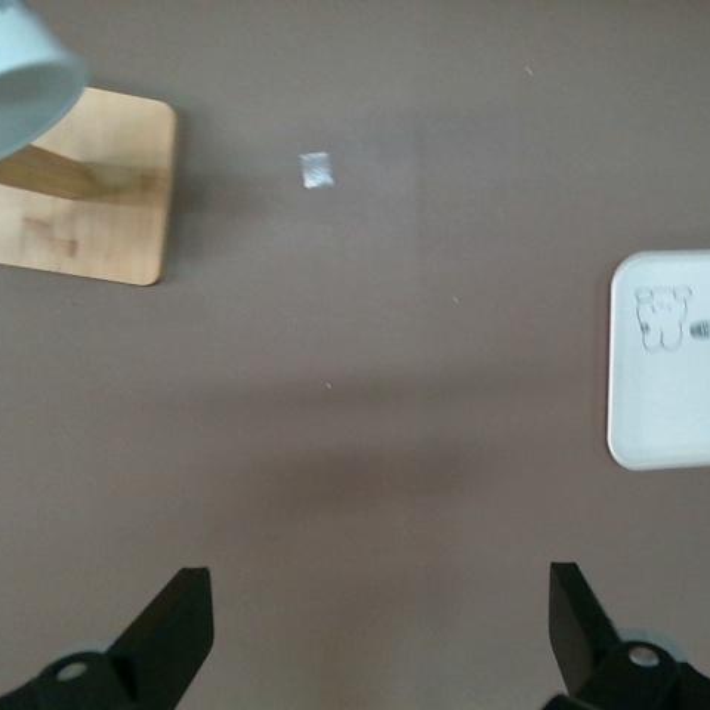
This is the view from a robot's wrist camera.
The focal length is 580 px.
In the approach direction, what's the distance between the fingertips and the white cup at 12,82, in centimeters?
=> 14.6 centimeters.
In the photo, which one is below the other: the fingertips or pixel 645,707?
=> Pixel 645,707.
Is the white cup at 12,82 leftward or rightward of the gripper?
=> Left.
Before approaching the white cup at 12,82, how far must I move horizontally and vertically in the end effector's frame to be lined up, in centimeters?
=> 20.0 centimeters to the left, then 19.4 centimeters up.
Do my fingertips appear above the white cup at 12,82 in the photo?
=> No.
